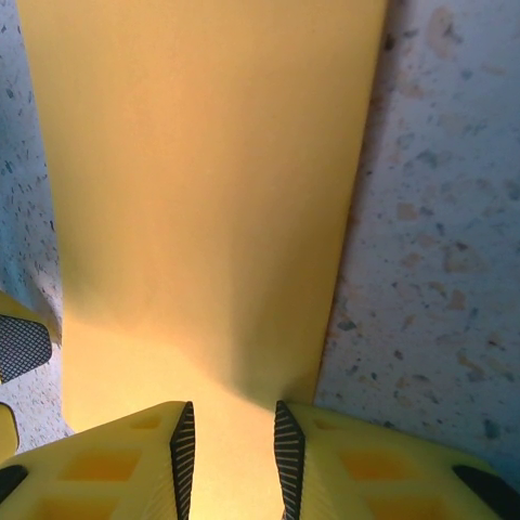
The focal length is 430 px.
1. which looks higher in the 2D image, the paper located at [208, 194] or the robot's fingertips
The paper located at [208, 194].
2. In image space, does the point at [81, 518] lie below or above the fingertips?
Below.
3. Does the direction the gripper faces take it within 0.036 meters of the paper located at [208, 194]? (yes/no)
No.
